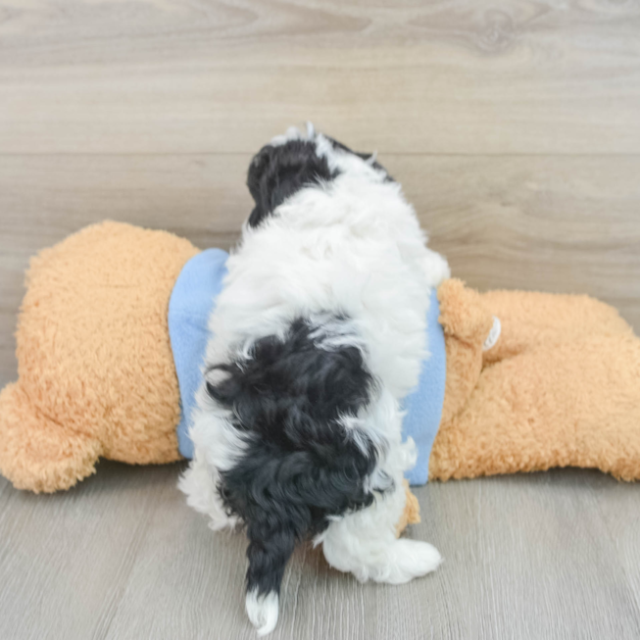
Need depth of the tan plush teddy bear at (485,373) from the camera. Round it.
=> about 54 cm
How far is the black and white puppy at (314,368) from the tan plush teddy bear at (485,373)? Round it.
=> about 17 cm
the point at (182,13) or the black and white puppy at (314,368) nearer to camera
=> the black and white puppy at (314,368)
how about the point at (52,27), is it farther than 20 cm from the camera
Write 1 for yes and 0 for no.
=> 1
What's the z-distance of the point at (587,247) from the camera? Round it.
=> about 58 cm
